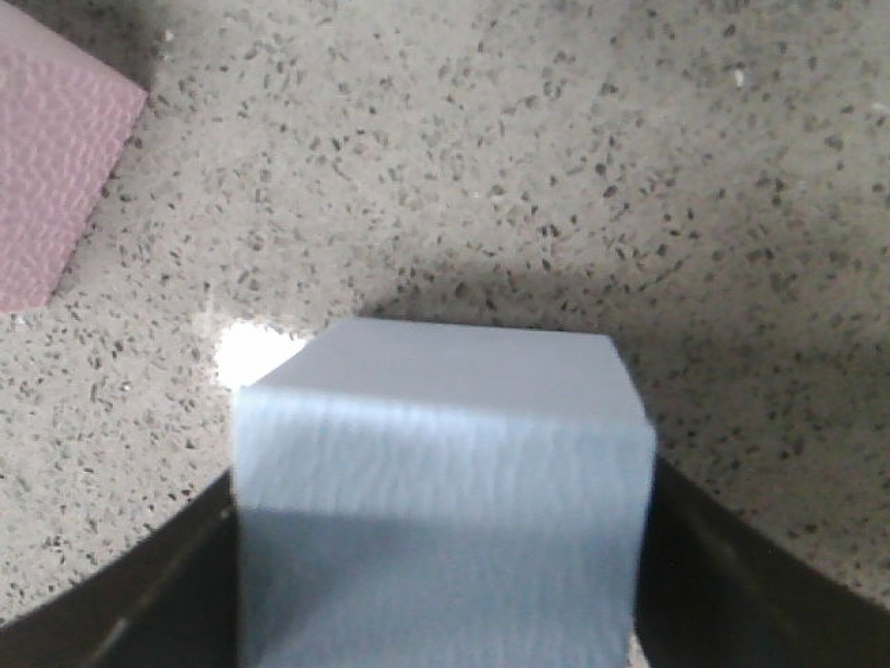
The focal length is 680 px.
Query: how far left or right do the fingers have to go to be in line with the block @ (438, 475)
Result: Left: 0.3 cm
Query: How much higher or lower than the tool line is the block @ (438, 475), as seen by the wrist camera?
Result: Up: 1.6 cm
